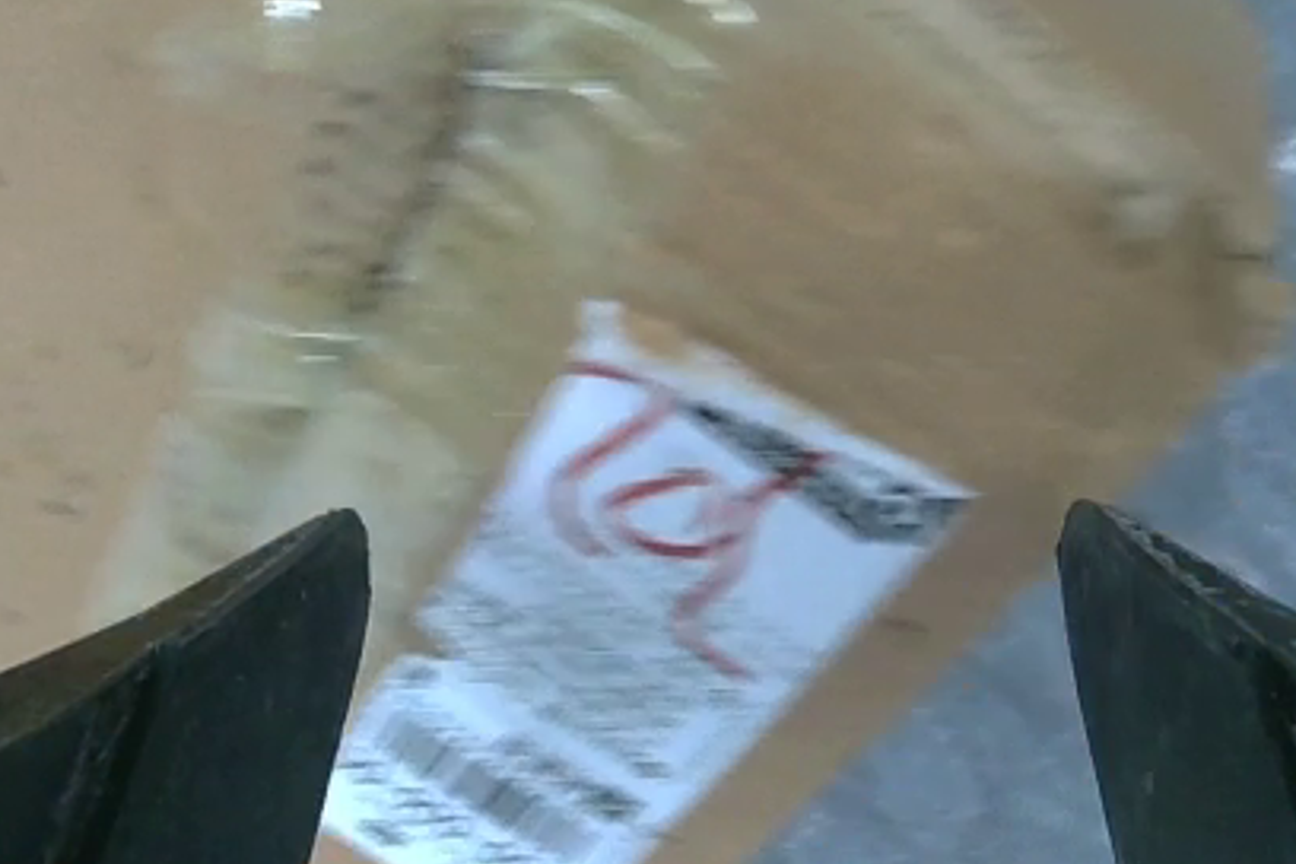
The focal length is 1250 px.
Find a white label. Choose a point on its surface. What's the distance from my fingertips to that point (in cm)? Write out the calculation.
Where the fingertips would meet: at (713, 540), depth: about 14.9 cm
White label: at (684, 544), depth: about 17.2 cm
Ahead = object depth - fingertip depth = 17.2 - 14.9 = 2.3 cm
Right of the fingertips: about -0.4 cm
Down from the fingertips: about 0.4 cm
Distance = sqrt(ahead^2 + right^2 + down^2) = sqrt(2.3^2 + (-0.4)^2 + 0.4^2) = 2.4 cm
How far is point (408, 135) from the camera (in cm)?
16.6
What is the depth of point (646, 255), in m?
0.159
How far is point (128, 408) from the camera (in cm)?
20.7
